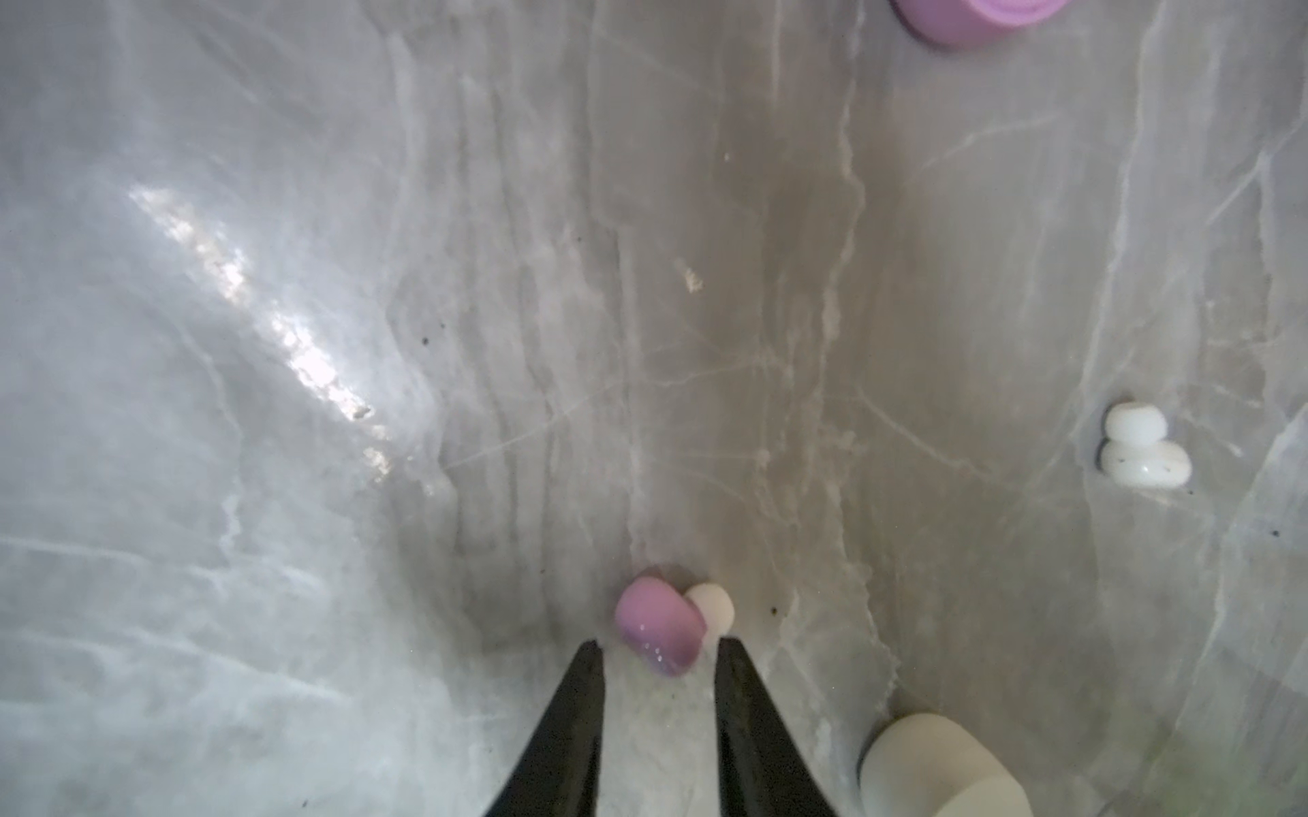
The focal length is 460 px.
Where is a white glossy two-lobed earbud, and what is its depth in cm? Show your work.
Position in the image: (1142, 461)
Edges: (1145, 403), (1145, 487)
Apparent size = 487 - 403 = 84 px
Actual size: about 2.2 cm
Distance = focal length * actual size / apparent size = 460 * 2.2 / 84 = 12.0 cm
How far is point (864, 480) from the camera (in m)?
0.117
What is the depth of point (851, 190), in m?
0.098
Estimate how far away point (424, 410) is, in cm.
8.5
